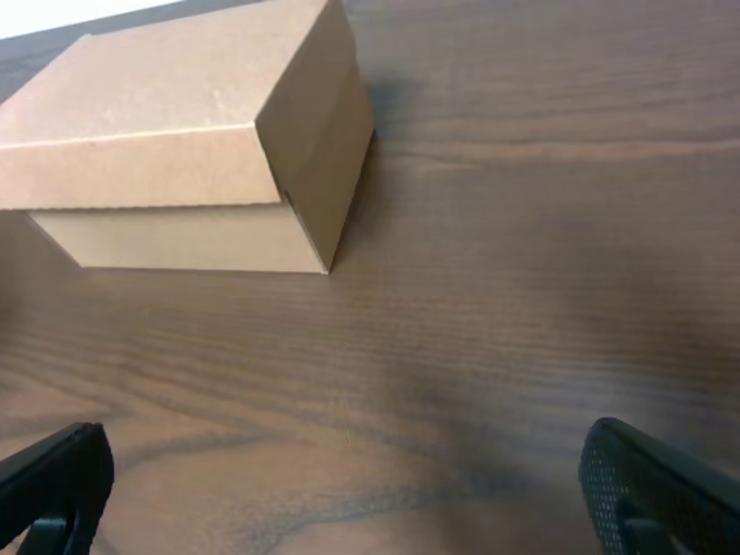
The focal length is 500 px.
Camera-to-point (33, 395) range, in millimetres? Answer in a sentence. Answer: It's roughly 281 millimetres from the lens.
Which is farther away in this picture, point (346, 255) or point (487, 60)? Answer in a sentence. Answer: Point (487, 60) lies farther out.
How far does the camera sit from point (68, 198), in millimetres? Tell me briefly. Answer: Looks like 258 millimetres.
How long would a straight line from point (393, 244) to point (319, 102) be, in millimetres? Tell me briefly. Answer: Close to 87 millimetres.
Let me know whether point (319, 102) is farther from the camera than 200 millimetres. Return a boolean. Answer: True
